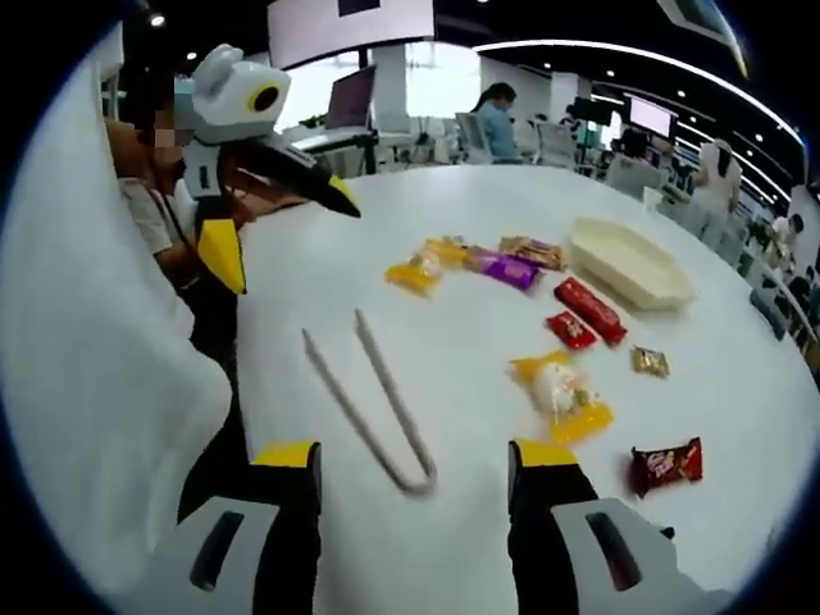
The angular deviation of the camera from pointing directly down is 50 deg.
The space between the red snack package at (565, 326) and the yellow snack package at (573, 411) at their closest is 1.5 cm.
